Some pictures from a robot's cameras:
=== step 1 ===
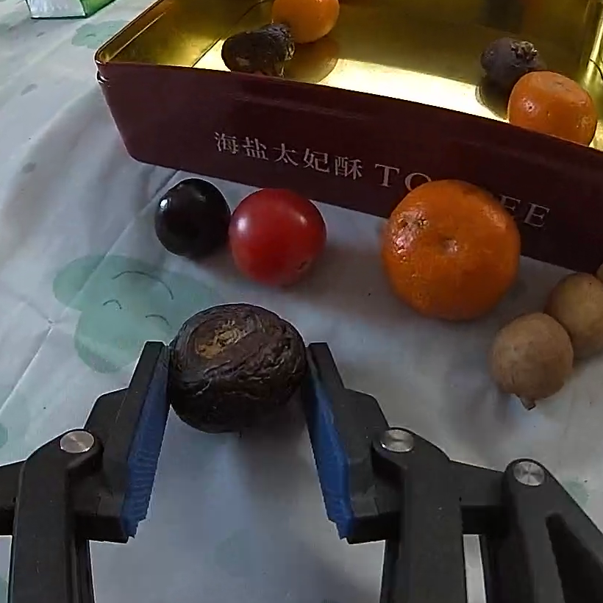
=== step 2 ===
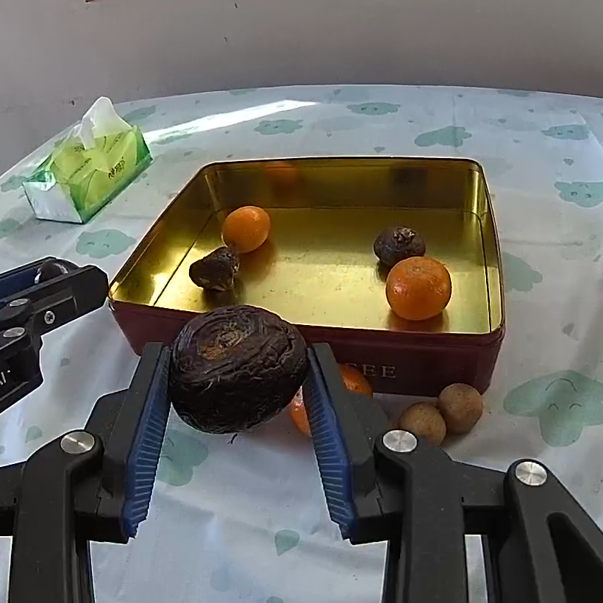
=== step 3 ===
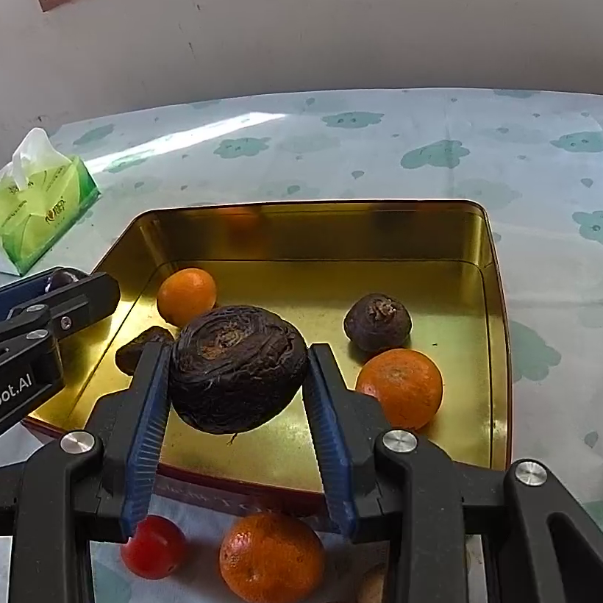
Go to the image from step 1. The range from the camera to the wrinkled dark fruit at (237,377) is 10.3 cm.
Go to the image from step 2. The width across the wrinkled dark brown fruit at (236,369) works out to 3.5 cm.
